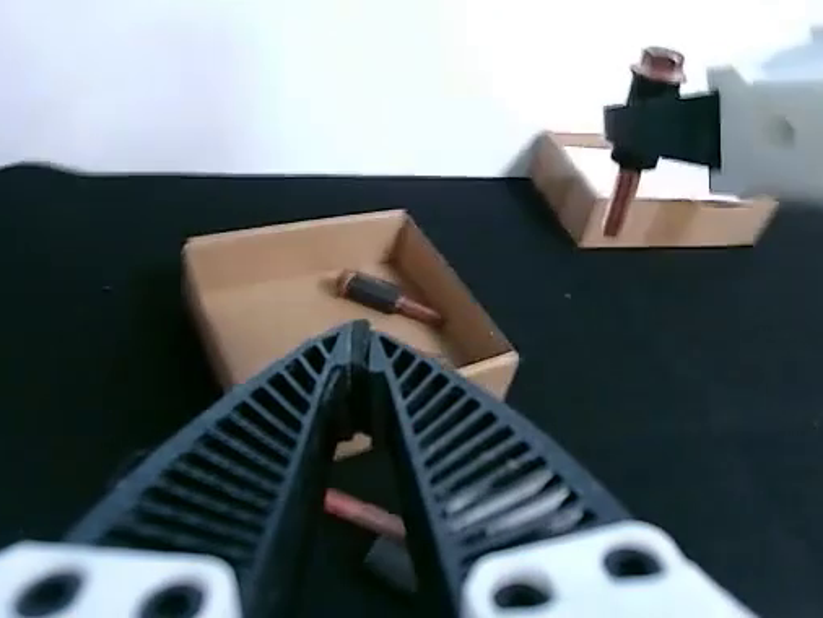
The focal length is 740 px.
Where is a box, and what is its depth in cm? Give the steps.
Location: (244, 303)
Opposite edges: (188, 295), (479, 304)
Span in the image = √((479 - 188)² + (304 - 295)²) = 291 px
Actual span ≈ 18.0 cm
Distance from the camera = focal length × actual span / span in the image = 740 × 18.0 / 291 = 45.8 cm
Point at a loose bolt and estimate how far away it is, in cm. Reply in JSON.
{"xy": [361, 513], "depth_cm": 37.2}
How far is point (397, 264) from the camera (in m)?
0.54
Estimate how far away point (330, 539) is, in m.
0.36
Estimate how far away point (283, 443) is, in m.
0.10
